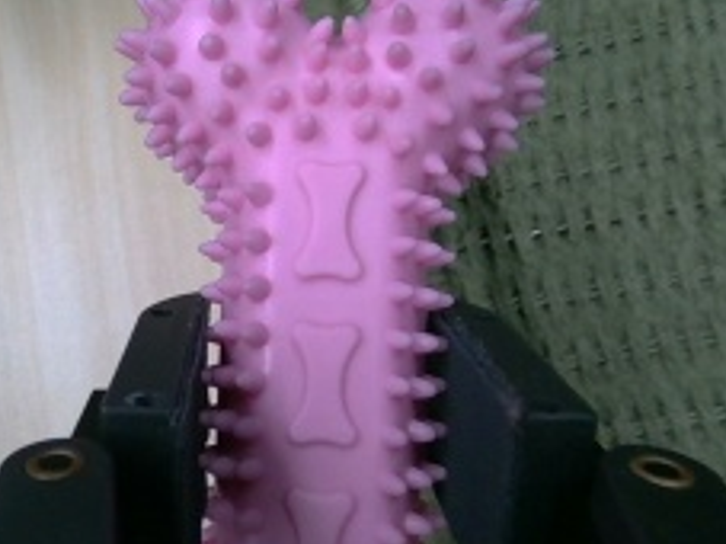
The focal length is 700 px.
Prompt: Which sits closer to the camera, the spot at pixel (420, 257) or the spot at pixel (663, 286), in this frame?
Response: the spot at pixel (420, 257)

Prompt: What is the depth separation between the spot at pixel (698, 516) and the spot at pixel (135, 296), the farther of the two (cm)?
Response: 21.3cm

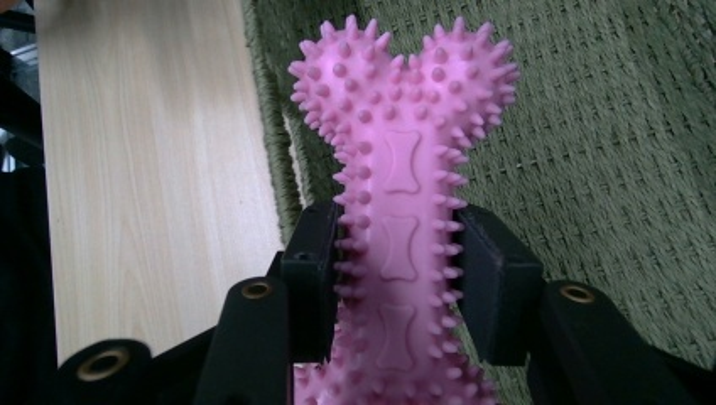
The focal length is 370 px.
Prompt: Which sits closer to the camera, the spot at pixel (86, 186) or the spot at pixel (691, 291), in this frame?
Response: the spot at pixel (691, 291)

Prompt: What is the depth separation between the spot at pixel (504, 297) and the spot at pixel (632, 159), the farther of the two (cm)?
Response: 16.9cm

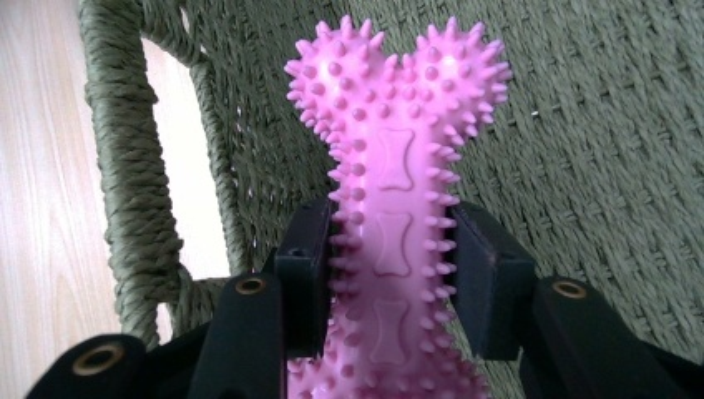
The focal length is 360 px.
Prompt: Which sits closer to the camera, the spot at pixel (211, 90) or the spot at pixel (608, 187), in this frame?
Response: the spot at pixel (211, 90)

Prompt: What is the depth separation between the spot at pixel (391, 333) and the spot at pixel (309, 193), the farther of the two (cm)?
Response: 11.9cm

